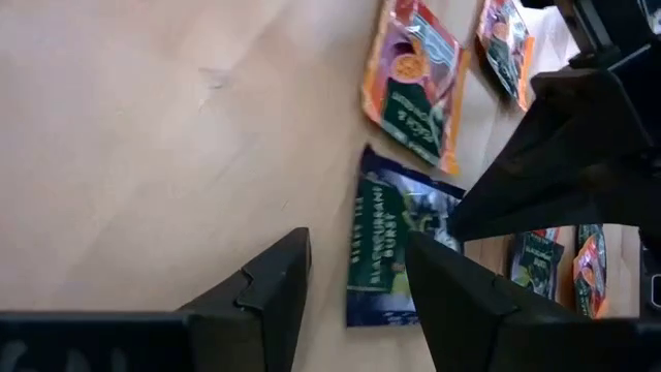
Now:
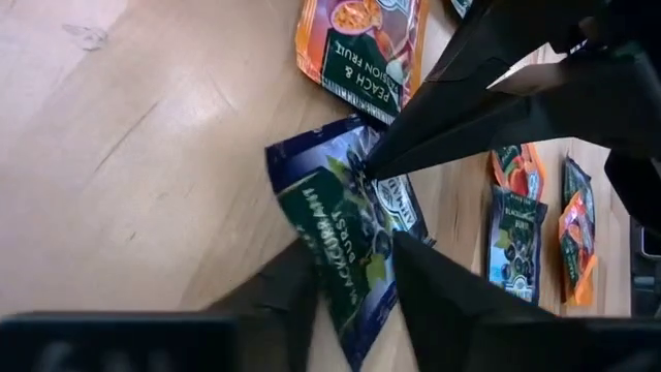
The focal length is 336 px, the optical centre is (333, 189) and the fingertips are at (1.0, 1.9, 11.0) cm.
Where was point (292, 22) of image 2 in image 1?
[360, 69]
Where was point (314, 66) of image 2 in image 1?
[375, 109]
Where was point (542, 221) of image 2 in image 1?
[558, 261]
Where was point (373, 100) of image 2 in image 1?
[419, 140]
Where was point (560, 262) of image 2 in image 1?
[574, 303]
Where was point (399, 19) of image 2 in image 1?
[443, 69]
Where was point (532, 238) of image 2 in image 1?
[549, 277]
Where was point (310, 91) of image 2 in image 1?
[370, 129]
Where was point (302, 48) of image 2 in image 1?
[366, 93]
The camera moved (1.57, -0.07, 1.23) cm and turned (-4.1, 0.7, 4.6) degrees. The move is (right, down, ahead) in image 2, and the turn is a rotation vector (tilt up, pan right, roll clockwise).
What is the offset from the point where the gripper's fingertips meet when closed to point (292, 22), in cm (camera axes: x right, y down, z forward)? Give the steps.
Match in image 1: (360, 69)
Lens distortion: small
With the camera's turn undone = (360, 69) rotated by (4.1, -0.7, -4.6) degrees = (346, 40)
Shift in x = 346 - 292 = 54 px
Pixels from centre = 346 - 333 = 13 px
Depth = (focal length * move right - pixels from centre * move ahead) / shift = (336 * 1.57 - 13 * 1.23) / 54 = (527.52 - 15.99) / 54 = 511.53 / 54 = 9.5 cm
Right of the camera = (x - centre x) * depth / focal length = (292 - 333) * 9.5 / 336 = -1.2 cm
Down from the camera = (y - centre y) * depth / focal length = (22 - 189) * 9.5 / 336 = -4.7 cm
From the fingertips = (right, down, depth) - fingertips = (-1.2, -4.7, 9.5) - (1.0, 1.9, 11.0) = (-2.2, -6.6, -1.5) cm
If I closed now, would that point be between the fingertips? no
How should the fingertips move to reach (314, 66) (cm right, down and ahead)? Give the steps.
Match in image 1: (375, 109)
Lens distortion: small
With the camera's turn undone = (375, 109) rotated by (4.1, -0.7, -4.6) degrees = (364, 80)
Shift in x = 364 - 314 = 50 px
Pixels from centre = 364 - 333 = 31 px
Depth = (focal length * move right - pixels from centre * move ahead) / shift = (336 * 1.57 - 31 * 1.23) / 50 = (527.52 - 38.13) / 50 = 489.39 / 50 = 9.8 cm
Right of the camera = (x - centre x) * depth / focal length = (314 - 333) * 9.8 / 336 = -0.6 cm
Down from the camera = (y - centre y) * depth / focal length = (66 - 189) * 9.8 / 336 = -3.6 cm
From the fingertips = (right, down, depth) - fingertips = (-0.6, -3.6, 9.8) - (1.0, 1.9, 11.0) = (-1.6, -5.5, -1.2) cm
If I closed now, would that point be between the fingertips? no
